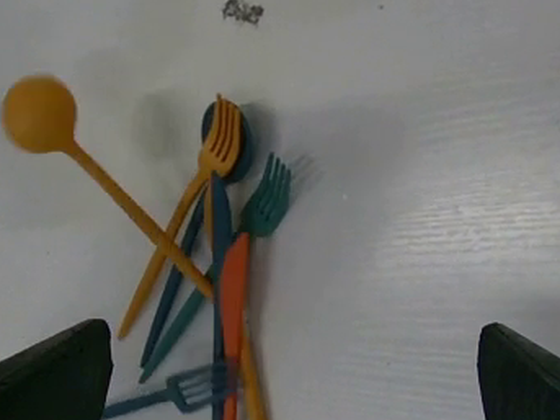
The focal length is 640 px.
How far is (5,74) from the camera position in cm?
49.6

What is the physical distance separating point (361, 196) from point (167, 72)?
0.507 ft

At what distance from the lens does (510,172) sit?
267 millimetres

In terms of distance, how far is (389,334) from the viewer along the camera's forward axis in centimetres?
29.9

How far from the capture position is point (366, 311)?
30.7cm

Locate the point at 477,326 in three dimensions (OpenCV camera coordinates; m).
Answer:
(0.086, 0.051, 0.273)

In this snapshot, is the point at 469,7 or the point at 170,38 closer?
the point at 469,7

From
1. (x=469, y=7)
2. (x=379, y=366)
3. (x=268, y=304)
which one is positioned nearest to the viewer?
(x=469, y=7)

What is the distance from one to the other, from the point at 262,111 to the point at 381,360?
14.5 centimetres

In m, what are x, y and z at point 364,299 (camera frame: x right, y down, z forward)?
(0.041, 0.044, 0.308)

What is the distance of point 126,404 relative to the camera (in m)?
0.409

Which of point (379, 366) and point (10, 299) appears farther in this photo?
point (10, 299)

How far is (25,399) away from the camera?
10.7 cm

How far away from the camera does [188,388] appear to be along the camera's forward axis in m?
0.376

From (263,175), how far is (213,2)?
106mm

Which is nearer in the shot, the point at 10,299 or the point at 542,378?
the point at 542,378

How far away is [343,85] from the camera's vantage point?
12.54 inches

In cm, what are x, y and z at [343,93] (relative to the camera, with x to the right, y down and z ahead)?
(3.2, -5.7, 31.8)

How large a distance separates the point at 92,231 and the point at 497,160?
0.895ft

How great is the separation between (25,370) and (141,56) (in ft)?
1.063

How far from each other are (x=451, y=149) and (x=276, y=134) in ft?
0.322

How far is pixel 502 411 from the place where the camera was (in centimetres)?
12.5

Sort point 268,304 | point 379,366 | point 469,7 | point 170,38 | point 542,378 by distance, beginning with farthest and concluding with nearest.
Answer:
point 170,38, point 268,304, point 379,366, point 469,7, point 542,378
